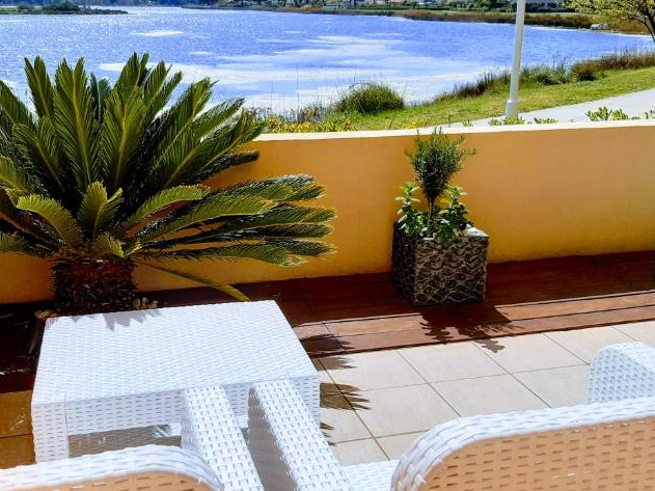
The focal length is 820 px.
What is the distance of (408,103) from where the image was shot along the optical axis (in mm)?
17832

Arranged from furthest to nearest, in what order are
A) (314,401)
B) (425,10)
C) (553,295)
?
(425,10)
(553,295)
(314,401)

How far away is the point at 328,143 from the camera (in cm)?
533

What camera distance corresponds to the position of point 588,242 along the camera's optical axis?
6.12 metres

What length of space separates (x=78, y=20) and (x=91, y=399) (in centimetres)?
2773

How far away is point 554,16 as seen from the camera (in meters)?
42.4

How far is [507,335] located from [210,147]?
197 cm

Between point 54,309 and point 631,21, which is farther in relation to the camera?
point 631,21

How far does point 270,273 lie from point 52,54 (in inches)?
791

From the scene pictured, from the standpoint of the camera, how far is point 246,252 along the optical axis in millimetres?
4492

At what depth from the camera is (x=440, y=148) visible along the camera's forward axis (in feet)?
16.8

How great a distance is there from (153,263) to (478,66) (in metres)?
26.2

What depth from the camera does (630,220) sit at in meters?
6.16

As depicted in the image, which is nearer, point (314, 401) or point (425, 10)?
point (314, 401)

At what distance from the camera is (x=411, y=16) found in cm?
5125

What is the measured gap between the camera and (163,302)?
514 centimetres

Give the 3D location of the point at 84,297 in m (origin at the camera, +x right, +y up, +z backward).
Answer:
(-1.28, -0.27, -4.35)

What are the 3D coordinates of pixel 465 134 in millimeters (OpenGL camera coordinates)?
(931, 750, -5573)

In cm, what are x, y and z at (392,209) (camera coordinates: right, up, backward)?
(44, 25, -561)

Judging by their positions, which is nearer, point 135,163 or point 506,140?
point 135,163

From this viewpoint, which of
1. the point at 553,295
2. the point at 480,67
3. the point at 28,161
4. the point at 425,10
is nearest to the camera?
the point at 28,161

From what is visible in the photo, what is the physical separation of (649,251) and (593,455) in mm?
4977

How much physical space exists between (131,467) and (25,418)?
2.52 metres
